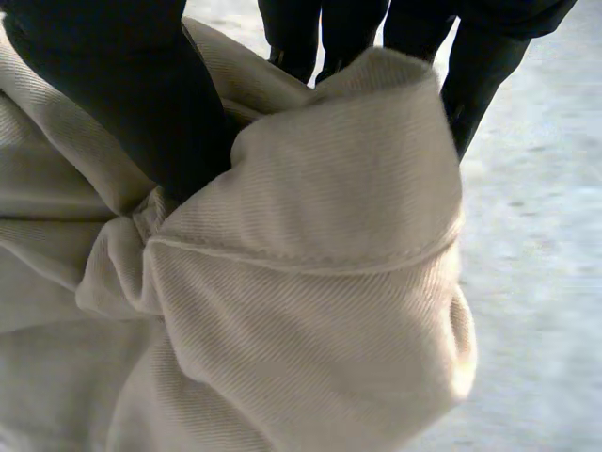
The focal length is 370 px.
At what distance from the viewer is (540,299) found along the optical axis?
57.5 cm

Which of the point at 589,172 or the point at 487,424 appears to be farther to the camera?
the point at 589,172

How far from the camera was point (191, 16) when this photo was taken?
712mm

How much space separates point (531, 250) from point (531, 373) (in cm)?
19.5

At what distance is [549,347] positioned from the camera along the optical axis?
54.8 cm

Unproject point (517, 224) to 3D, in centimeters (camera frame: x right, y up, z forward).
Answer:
(37.2, -0.3, 62.2)

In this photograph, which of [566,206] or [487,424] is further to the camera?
[566,206]

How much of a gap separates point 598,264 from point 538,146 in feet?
0.76

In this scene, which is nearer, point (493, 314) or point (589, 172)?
point (493, 314)

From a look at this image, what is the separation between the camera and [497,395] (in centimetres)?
51.4

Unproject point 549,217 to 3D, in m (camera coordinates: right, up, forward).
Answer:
(0.435, 0.010, 0.633)

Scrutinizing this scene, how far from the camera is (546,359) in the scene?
1.775 ft

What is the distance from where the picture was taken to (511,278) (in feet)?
1.92

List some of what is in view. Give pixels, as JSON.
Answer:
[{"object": "beige twill cloth", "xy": [310, 283]}]

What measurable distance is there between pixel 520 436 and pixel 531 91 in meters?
0.62

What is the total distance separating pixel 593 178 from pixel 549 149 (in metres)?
0.09

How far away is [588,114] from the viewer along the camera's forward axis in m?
0.73

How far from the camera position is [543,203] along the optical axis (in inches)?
25.27
